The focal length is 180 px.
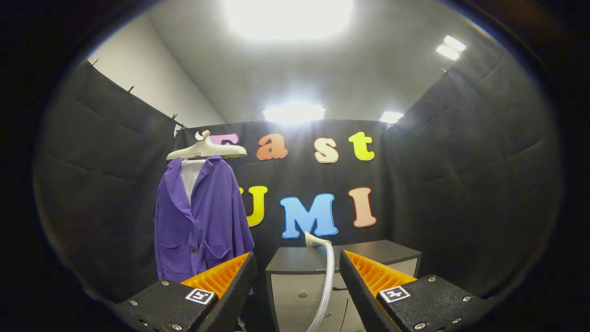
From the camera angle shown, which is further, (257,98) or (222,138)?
(257,98)

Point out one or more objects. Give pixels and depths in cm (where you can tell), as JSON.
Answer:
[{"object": "purple jacket", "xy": [201, 221], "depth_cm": 49.2}, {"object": "cream hanger", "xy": [205, 149]}, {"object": "low cabinet", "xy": [372, 251], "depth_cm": 54.9}]

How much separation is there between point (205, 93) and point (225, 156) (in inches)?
104.10

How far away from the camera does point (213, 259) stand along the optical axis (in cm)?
44.1

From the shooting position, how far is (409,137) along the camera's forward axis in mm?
936

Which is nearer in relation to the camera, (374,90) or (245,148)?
(245,148)

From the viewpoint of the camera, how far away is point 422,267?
0.60 metres

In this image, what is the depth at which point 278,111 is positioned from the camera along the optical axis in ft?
9.92

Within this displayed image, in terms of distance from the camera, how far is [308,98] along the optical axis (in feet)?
9.23

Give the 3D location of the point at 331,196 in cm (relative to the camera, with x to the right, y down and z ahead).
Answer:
(23.3, 22.0, 108.0)

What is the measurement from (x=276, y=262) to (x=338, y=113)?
3.25m

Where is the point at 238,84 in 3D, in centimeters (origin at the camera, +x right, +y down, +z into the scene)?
(-87.8, -149.0, 240.0)

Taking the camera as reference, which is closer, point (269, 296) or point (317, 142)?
point (269, 296)

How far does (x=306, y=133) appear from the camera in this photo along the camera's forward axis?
51.09 inches

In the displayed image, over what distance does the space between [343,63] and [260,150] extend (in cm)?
187.2

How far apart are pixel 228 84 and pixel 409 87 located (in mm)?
2914

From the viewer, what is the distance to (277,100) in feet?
9.48

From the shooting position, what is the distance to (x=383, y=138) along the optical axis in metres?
1.23
